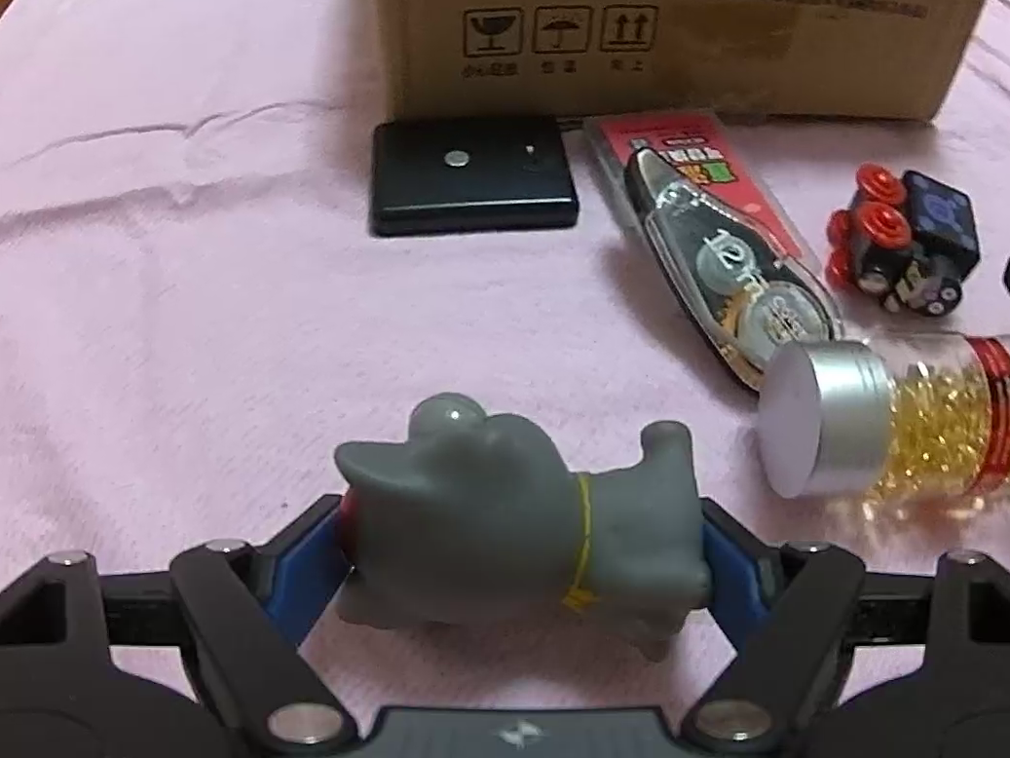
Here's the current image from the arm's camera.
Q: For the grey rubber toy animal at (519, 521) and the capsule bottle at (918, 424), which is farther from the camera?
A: capsule bottle
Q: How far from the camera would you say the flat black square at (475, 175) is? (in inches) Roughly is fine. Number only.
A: 9
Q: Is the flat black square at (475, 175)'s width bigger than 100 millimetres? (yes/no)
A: No.
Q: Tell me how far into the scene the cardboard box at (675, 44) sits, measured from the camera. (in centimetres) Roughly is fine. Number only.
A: 25
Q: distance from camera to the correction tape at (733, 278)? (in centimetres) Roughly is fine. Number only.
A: 20
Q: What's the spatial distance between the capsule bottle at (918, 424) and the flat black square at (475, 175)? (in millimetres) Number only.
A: 158
